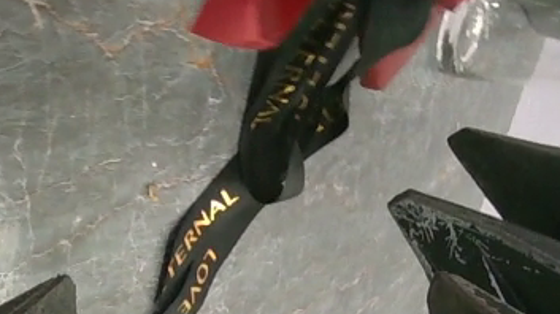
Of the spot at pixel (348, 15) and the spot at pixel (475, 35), the spot at pixel (348, 15) is higher.
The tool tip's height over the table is 8.8 cm.
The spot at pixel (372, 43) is 5.1 cm above the table.
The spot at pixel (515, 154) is 10.5 cm above the table.
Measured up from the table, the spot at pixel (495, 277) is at 12.4 cm.
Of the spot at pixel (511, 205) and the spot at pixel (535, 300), the spot at pixel (511, 205) is lower.
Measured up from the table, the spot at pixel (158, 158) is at 0.0 cm.
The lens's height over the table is 15.7 cm.
